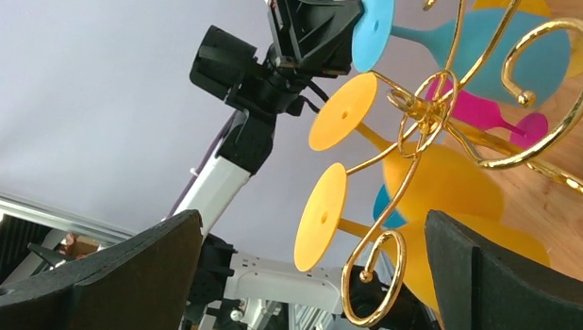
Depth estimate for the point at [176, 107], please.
85.6 cm
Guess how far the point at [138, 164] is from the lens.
90.7 cm
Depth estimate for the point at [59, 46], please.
80.3 cm
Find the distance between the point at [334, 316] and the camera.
101.7 cm
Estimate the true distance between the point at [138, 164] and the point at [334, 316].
59.3 cm
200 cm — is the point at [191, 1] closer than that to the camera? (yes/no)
yes
